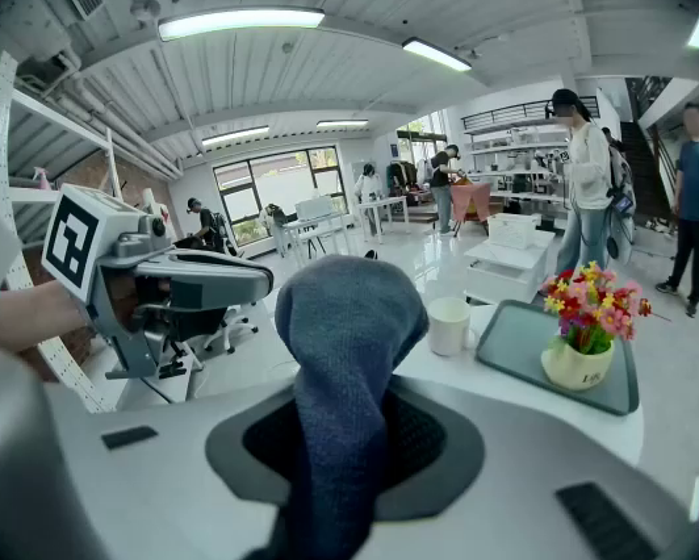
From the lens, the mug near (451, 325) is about 0.34 meters away.
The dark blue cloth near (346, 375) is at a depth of 0.07 meters.
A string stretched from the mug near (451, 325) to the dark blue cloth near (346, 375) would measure 0.33 meters.
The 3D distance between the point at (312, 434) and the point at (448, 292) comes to 1.87 meters.
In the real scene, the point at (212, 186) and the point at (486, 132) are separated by 5.61 meters, point to point.
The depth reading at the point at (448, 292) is 1.70 meters.
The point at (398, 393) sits 0.08 meters from the camera.
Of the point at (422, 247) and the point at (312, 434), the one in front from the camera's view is the point at (312, 434).
